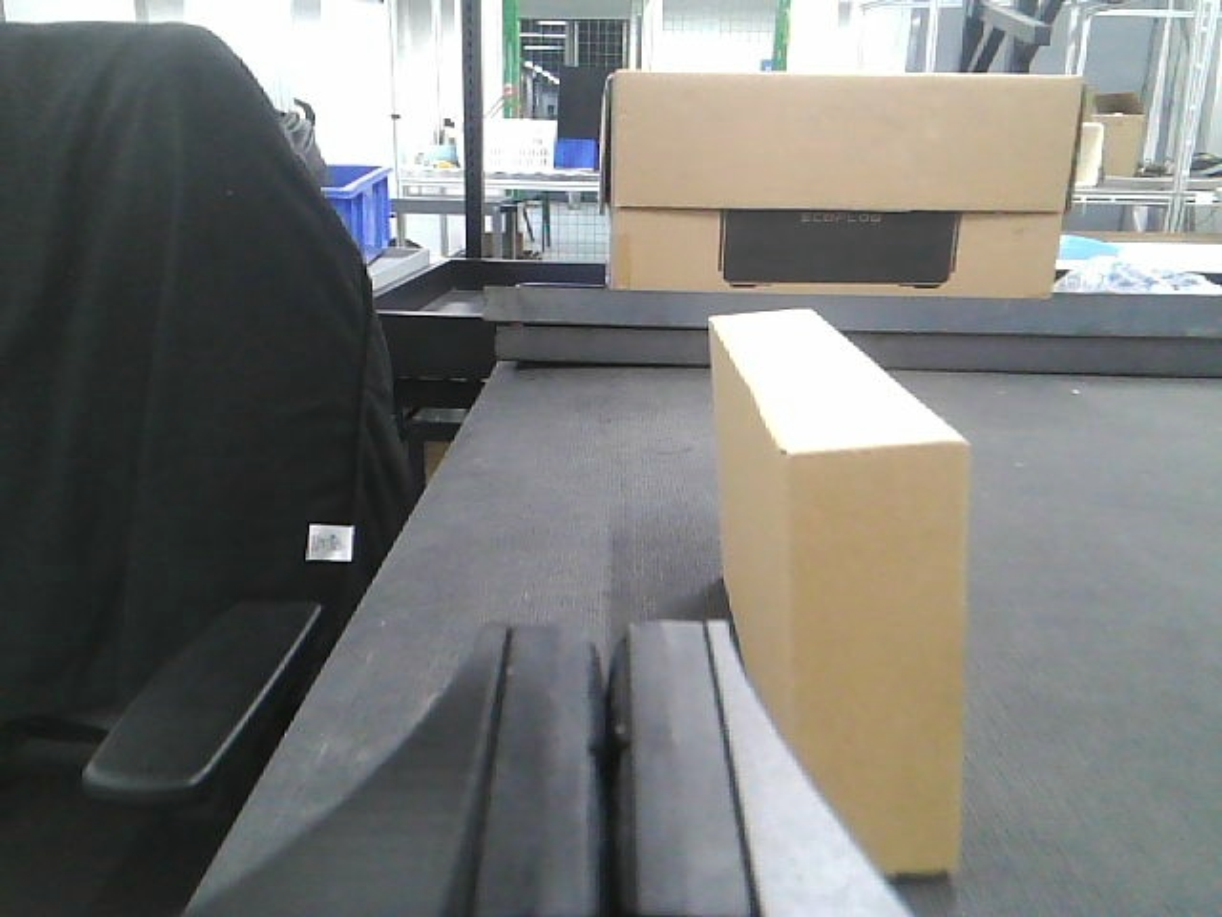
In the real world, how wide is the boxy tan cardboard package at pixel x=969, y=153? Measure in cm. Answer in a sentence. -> I'd put it at 21.3 centimetres.
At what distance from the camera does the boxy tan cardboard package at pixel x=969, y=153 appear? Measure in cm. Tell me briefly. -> Looks like 94.6 centimetres.
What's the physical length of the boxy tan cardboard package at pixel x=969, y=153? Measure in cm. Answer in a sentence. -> I'd say 46.8 centimetres.
